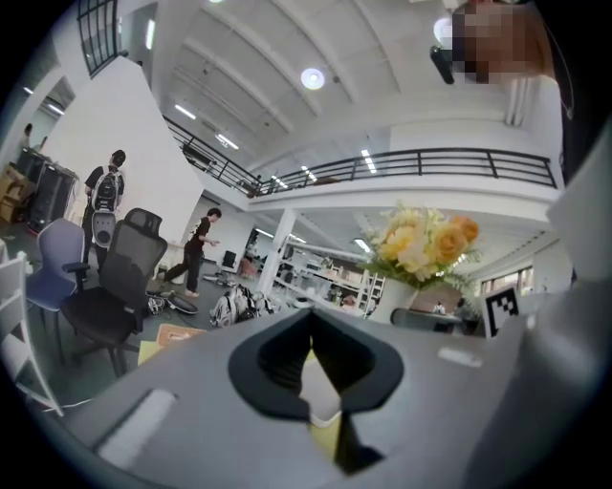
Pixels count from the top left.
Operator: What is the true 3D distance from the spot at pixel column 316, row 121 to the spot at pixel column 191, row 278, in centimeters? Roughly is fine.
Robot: About 595 cm
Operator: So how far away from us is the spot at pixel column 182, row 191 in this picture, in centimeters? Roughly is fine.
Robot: About 219 cm
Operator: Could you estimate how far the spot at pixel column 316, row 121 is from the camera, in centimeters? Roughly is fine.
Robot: About 433 cm
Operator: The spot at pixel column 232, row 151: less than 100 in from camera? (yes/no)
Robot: No
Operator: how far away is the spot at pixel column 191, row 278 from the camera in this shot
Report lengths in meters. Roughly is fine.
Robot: About 2.21 m
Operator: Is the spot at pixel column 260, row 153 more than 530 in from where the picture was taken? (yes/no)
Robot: No
